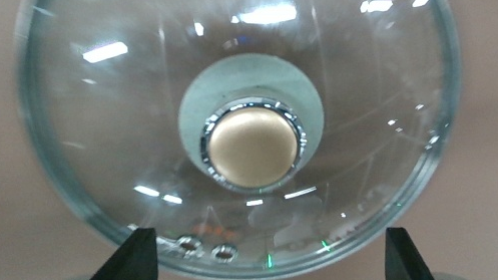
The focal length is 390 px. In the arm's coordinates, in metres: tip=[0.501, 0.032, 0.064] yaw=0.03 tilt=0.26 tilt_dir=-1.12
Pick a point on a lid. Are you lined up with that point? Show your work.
Lid: at (123, 45)
Spot straight below the gripper: (266, 156)
Offset right in the image ≈ -0.072 m
Offset up in the image ≈ 0.069 m
Image right, in the arm's axes = (cos(yaw), sin(yaw)) = (cos(0.03), sin(0.03)) = (1.000, 0.030)
Image up, in the arm's axes = (-sin(yaw), cos(yaw)) = (-0.030, 1.000)
Move = offset right * image right + offset up * image up = -0.072 * (1.000, 0.030) + 0.069 * (-0.030, 1.000) = (-0.074, 0.067) m
New position = tip + move = (0.501, 0.032) + (-0.074, 0.067) = (0.427, 0.099) m
Distance to move = sqrt((-0.074)^2 + 0.067^2) = 0.100 m
Lined up (within 0.02 m)? 0.100 >= 0.02, so no
